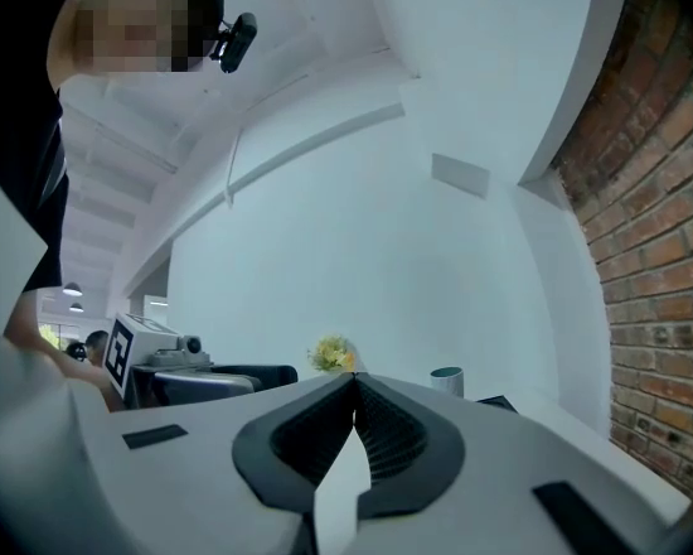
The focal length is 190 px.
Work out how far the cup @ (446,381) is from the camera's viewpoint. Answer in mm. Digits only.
357
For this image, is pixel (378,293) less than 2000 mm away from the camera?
Yes
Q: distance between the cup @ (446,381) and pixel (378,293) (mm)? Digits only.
399
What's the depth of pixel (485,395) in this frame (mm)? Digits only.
494
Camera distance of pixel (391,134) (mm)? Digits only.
818
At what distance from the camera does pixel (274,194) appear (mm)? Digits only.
1038
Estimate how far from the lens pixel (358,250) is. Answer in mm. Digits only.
768
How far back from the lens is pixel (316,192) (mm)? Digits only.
913
